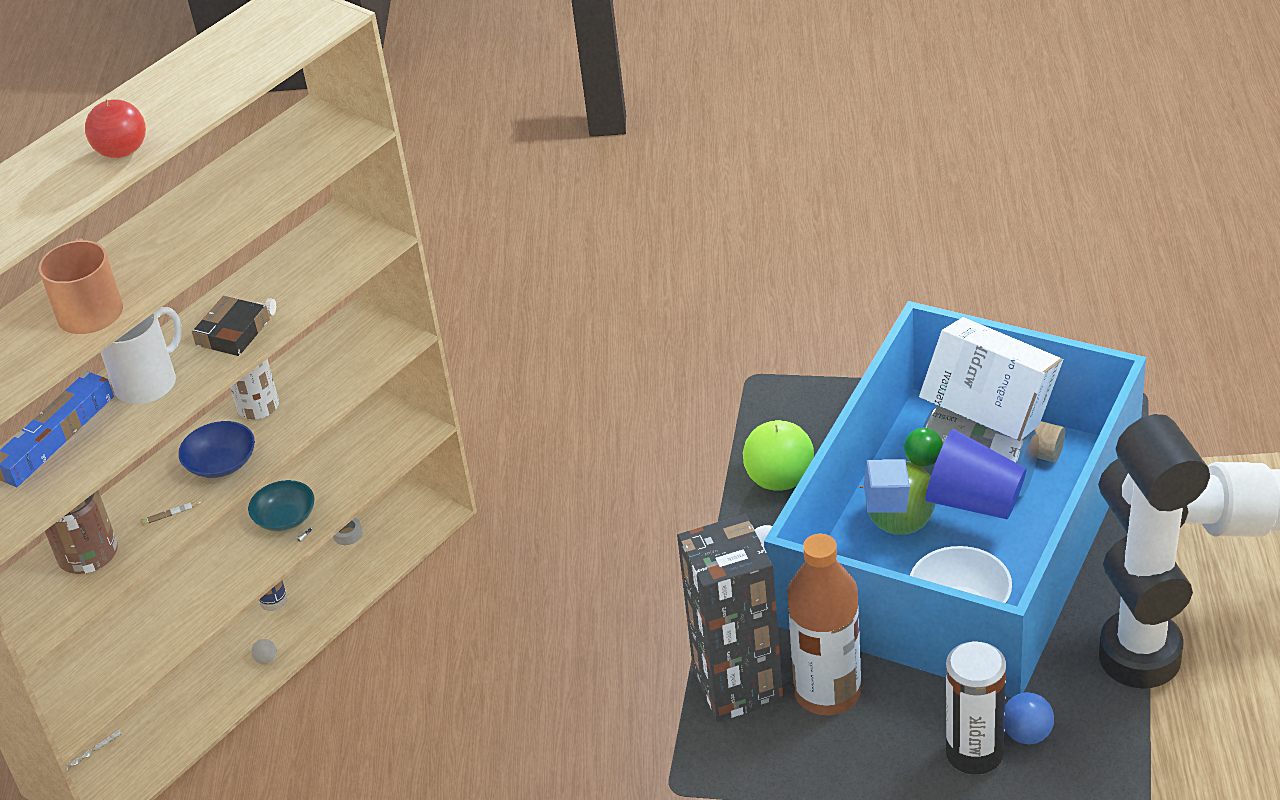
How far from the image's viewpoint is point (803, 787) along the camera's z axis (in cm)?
202.5

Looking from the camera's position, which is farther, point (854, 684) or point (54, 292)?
point (54, 292)

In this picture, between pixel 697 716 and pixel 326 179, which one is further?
pixel 326 179

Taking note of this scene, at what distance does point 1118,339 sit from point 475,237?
1.229 metres

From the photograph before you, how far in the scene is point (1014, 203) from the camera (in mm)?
4107

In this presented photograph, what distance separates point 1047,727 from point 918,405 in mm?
482

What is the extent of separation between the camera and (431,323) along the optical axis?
3.353 m

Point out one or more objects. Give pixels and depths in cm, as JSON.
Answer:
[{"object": "bottle", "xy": [824, 630], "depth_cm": 200.2}, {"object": "can", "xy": [975, 707], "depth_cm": 194.6}]

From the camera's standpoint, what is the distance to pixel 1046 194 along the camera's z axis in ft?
13.510

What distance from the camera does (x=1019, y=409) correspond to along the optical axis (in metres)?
2.194

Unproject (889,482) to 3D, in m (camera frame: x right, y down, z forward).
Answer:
(0.245, 0.081, 2.146)

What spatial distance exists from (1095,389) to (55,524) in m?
1.467

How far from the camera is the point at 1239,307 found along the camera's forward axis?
3.833 meters

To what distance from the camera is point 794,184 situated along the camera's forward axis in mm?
4214

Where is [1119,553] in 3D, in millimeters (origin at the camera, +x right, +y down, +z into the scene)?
(444, 142, 2017)

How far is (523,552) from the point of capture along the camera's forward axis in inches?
140.00

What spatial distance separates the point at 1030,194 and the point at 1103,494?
7.122 feet

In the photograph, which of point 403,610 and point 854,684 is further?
point 403,610
